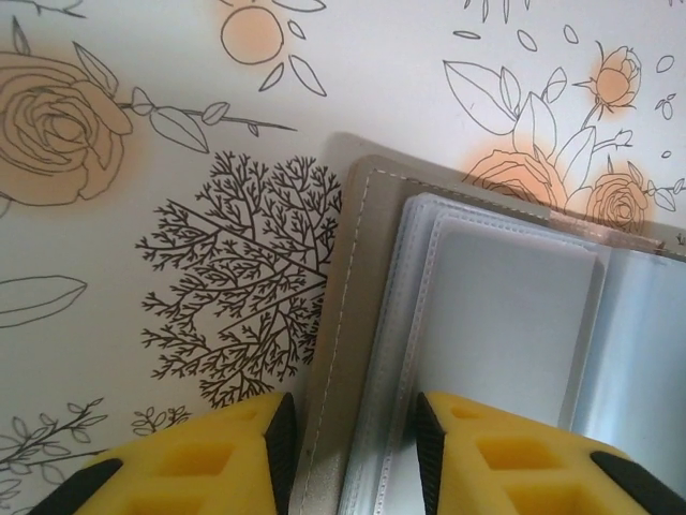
camera-to-point at column 568, row 17 distance	0.112 meters
3D dist the point at column 172, row 127 to the point at column 632, row 49	0.131 meters
measured depth of the point at column 333, row 140	0.092 meters
deeper of the point at column 172, row 127 and the point at column 632, row 49	the point at column 632, row 49
d(the point at column 424, row 75, the point at column 568, row 17)	0.049 meters
